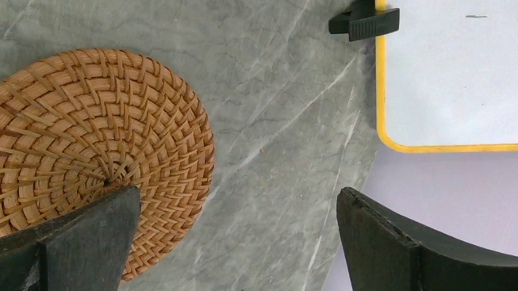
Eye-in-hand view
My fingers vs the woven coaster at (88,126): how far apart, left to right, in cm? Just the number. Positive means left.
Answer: 5.3
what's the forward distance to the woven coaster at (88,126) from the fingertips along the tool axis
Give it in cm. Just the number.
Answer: 0.5
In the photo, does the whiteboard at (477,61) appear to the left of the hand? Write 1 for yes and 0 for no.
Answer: 0
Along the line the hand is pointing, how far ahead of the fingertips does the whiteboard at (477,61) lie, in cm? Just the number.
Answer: 10.3
